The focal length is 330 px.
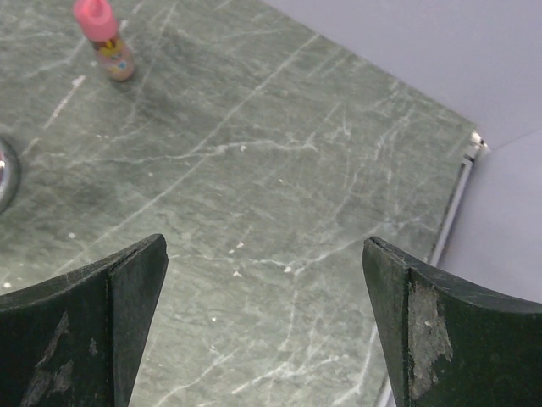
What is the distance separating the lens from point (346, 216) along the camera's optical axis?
0.518 meters

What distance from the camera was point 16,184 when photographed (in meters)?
0.444

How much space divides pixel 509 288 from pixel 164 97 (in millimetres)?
547

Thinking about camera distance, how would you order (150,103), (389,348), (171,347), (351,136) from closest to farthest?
(389,348) < (171,347) < (150,103) < (351,136)

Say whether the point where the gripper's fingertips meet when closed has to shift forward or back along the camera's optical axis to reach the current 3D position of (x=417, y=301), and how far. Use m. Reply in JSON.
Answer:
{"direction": "back", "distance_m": 0.054}

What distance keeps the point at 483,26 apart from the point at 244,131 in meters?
0.356

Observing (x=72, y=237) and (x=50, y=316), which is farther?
(x=72, y=237)

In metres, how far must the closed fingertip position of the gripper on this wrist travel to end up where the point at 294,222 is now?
0.354

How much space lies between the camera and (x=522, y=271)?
0.412 metres

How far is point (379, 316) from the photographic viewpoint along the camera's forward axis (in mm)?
128

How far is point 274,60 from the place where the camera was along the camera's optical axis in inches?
21.74

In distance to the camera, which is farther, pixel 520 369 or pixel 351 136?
pixel 351 136

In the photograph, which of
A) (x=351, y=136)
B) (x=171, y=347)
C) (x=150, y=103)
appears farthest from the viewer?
(x=351, y=136)

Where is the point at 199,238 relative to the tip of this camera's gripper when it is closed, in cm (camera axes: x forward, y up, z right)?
(32.4, -3.7, -10.8)

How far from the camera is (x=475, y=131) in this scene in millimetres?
599

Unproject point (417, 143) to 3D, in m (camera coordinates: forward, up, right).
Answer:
(0.566, 0.098, 0.238)

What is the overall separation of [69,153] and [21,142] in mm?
65

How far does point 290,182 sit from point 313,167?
45 mm

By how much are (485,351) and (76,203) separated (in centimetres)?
50.4

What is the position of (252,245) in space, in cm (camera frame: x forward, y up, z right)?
(48.4, -6.4, -3.6)

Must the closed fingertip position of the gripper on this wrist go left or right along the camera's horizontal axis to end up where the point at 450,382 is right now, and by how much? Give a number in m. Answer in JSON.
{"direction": "right", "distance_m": 0.045}

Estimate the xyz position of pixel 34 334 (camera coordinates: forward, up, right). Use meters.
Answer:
(0.065, -0.026, -0.048)

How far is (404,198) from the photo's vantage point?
0.541 m

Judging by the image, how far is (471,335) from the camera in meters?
0.071

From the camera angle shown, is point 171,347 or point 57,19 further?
point 57,19

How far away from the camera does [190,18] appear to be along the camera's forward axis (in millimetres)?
542

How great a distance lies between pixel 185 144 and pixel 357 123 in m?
0.280
